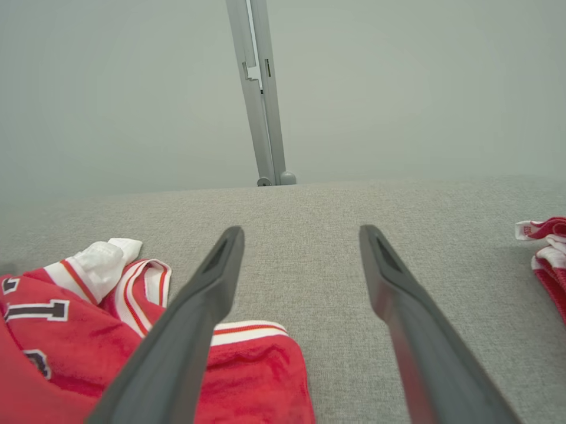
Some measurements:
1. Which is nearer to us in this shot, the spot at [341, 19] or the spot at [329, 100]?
The spot at [341, 19] is the nearer one.
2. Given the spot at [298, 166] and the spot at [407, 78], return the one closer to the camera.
the spot at [407, 78]
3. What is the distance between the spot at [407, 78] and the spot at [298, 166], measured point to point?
Around 0.306 m.
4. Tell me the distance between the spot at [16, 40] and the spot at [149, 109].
Roughly 0.317 m in a straight line.
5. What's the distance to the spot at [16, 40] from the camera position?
0.620 m.
